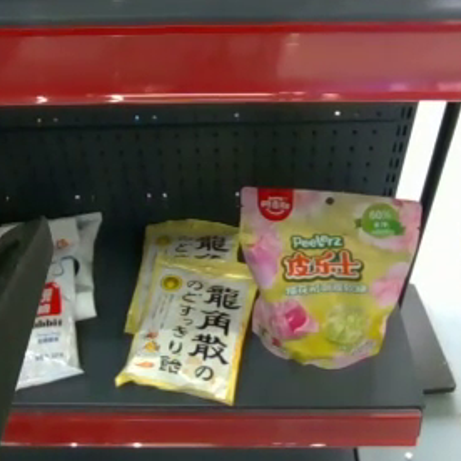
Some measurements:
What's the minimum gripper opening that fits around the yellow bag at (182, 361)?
Around 12 centimetres.
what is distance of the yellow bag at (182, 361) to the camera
Around 60 centimetres.
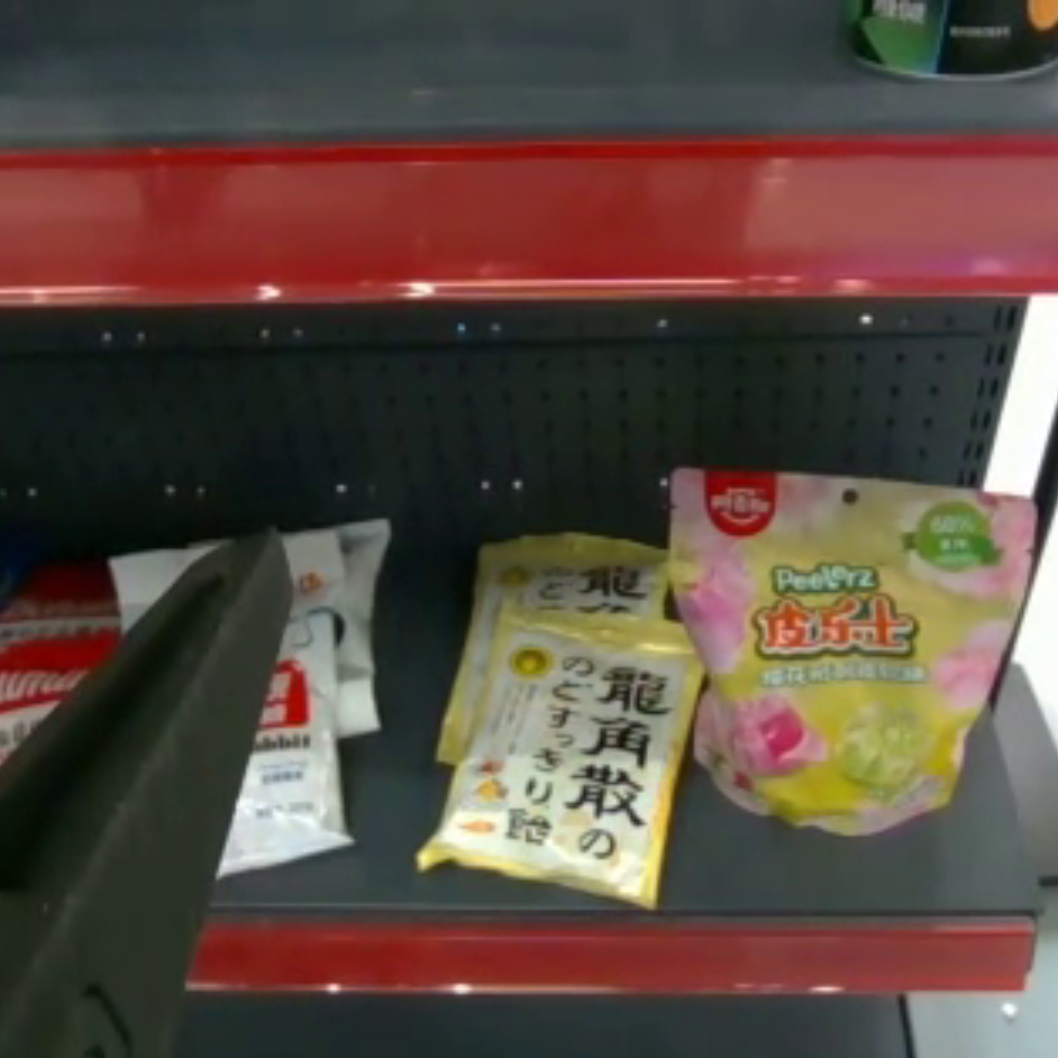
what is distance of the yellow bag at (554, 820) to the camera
Around 60 centimetres.
